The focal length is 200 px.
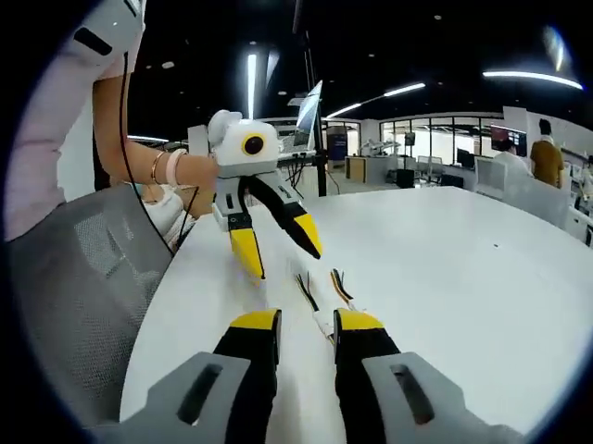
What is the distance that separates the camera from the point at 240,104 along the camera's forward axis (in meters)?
4.100

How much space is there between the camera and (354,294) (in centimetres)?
20.4

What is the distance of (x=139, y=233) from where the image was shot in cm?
23.6

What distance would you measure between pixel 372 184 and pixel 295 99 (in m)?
3.017

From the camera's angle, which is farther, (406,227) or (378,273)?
(406,227)

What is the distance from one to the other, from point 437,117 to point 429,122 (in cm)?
35.7

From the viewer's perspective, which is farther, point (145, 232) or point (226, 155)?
point (145, 232)

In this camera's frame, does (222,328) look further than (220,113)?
No

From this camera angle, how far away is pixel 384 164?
469.9cm

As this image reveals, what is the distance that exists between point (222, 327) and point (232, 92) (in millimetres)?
4652

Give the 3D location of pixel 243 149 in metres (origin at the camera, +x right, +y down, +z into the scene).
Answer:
(-0.065, -0.084, 0.195)

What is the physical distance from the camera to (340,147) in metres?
5.319

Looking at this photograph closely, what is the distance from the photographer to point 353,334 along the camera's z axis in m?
0.081

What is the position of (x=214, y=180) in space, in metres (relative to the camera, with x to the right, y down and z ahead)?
(-0.121, -0.061, 0.243)

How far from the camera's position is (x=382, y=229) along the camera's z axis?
0.366 m

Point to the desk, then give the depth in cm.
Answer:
(445, 277), 20.3 cm

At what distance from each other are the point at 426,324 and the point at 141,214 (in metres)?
0.436

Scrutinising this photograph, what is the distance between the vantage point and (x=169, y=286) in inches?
8.71
